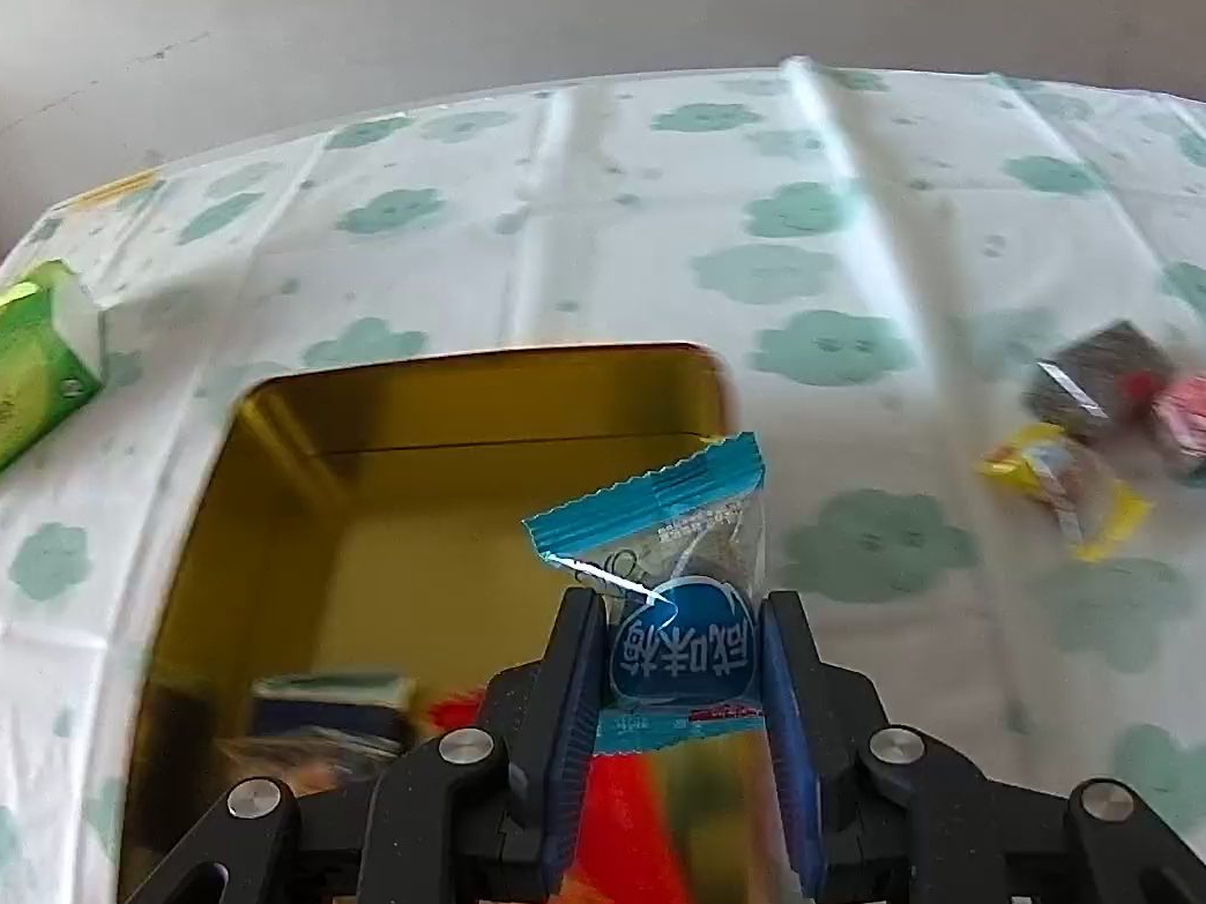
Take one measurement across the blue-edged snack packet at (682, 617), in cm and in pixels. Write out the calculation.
Actual span ≈ 4.7 cm
Opposite edges: (638, 476), (719, 733)
Span in the image = √((719 − 638)² + (733 − 476)²) = 269 px
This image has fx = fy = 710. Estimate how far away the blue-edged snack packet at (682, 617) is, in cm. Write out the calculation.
Depth = focal length × actual span / span in the image = 710 × 4.7 / 269 = 12.4 cm
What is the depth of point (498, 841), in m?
0.07
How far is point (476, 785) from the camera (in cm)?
7.1
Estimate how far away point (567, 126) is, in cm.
41.9
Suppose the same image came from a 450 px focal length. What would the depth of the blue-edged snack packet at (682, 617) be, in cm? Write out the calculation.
Depth = focal length × actual span / span in the image = 450 × 4.7 / 269 = 7.9 cm
